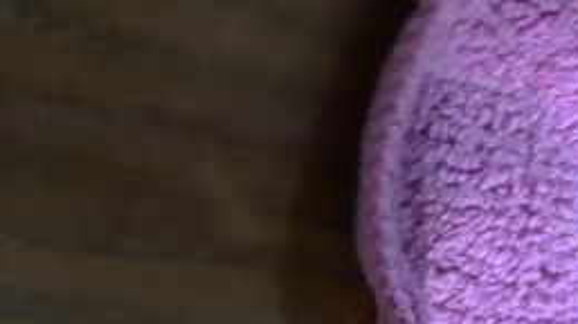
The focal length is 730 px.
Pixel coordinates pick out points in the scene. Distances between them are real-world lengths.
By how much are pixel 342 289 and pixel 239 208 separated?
0.077 ft

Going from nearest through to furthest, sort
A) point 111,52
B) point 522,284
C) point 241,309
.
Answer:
point 111,52 < point 241,309 < point 522,284

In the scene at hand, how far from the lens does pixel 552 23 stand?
0.091 m

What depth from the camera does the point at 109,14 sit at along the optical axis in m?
0.067

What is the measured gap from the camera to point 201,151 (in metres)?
0.079

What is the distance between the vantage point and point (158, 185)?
7.9cm

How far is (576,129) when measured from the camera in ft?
0.340

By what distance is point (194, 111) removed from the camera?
76 millimetres

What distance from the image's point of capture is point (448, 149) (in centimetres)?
9.4

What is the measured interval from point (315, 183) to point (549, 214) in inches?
1.72

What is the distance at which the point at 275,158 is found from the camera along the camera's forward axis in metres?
0.084

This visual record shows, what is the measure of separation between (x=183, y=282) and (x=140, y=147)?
1.9 cm

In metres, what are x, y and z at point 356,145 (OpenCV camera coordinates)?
(0.008, -0.002, 0.088)

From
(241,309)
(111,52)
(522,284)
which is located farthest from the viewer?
(522,284)

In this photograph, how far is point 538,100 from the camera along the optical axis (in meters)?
0.097

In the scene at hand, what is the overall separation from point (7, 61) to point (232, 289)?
3.9 centimetres

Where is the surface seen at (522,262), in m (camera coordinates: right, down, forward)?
(0.037, 0.016, 0.112)

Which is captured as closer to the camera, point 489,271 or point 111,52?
point 111,52

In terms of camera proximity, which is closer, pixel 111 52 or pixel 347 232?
pixel 111 52

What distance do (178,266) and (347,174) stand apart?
0.074 feet

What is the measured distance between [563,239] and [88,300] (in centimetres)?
7.3

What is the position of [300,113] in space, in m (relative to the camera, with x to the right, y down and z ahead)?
(0.002, -0.005, 0.082)
